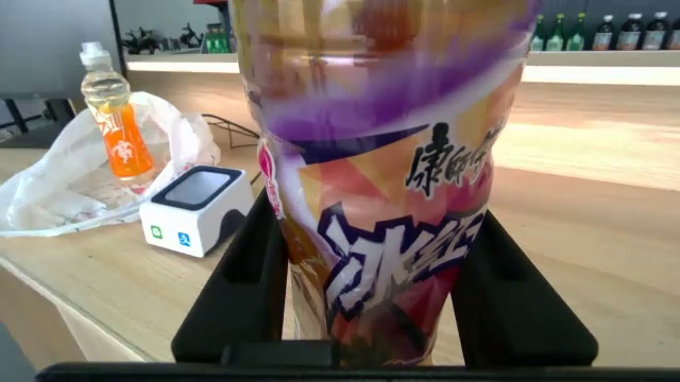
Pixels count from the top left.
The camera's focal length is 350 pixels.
If I'm looking through this camera, how far away is the surface at (458, 135)?
=> 64 millimeters
When you look at this picture and think about how far things are from the camera, which would you say is nearer, the surface at (642, 31) or the tea bottle at (384, 159)?
=> the tea bottle at (384, 159)
Can you tell how far the surface at (479, 334) is from the camera?
=> 79 millimeters
How far is the surface at (343, 273) located from the surface at (387, 152)?
=> 32 millimeters
